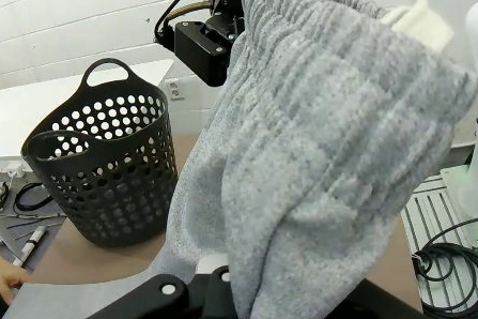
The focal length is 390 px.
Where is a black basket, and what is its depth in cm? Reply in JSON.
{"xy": [99, 151], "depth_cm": 49.7}
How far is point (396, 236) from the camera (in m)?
0.47
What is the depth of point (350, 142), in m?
0.07
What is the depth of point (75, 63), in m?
1.91
